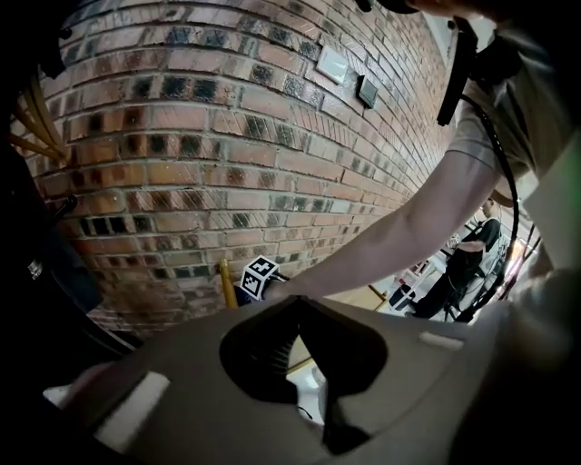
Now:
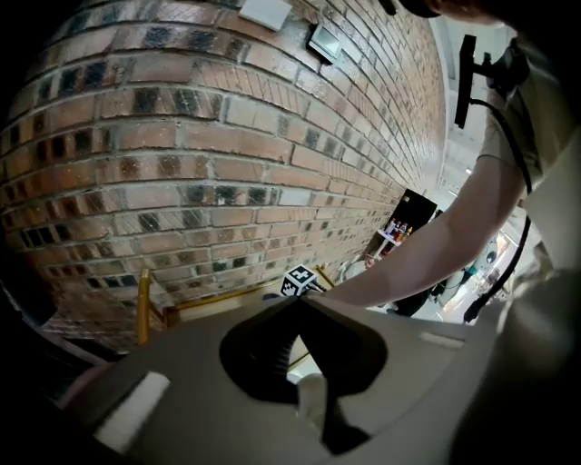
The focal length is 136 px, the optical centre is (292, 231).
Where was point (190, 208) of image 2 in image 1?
[274, 212]
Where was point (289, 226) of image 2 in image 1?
[333, 229]
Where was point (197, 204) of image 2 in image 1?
[280, 209]
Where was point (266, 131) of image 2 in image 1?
[329, 160]
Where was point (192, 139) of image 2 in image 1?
[286, 162]
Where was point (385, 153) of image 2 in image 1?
[403, 170]
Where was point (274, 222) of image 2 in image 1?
[324, 225]
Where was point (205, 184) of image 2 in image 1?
[288, 195]
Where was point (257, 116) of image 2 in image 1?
[325, 150]
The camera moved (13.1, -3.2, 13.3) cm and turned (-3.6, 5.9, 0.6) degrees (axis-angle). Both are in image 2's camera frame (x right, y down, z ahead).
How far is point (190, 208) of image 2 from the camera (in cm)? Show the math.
In image 1: (274, 212)
Lens distortion: too large to triangulate
Depth ≈ 26.1 cm
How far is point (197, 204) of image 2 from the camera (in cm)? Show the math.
In image 1: (280, 209)
Lens distortion: too large to triangulate
Depth ≈ 26.7 cm
